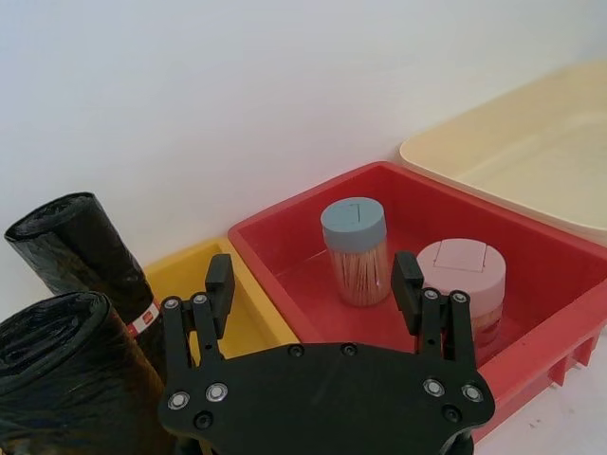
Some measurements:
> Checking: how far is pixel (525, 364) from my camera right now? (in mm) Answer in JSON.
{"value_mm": 169}
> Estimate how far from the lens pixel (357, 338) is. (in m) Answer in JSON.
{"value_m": 0.301}
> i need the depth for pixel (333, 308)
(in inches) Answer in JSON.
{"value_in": 13.2}
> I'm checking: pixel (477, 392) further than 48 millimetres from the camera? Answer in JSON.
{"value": true}
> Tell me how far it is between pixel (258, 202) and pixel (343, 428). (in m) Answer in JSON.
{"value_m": 0.287}
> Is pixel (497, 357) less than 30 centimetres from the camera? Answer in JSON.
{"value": true}
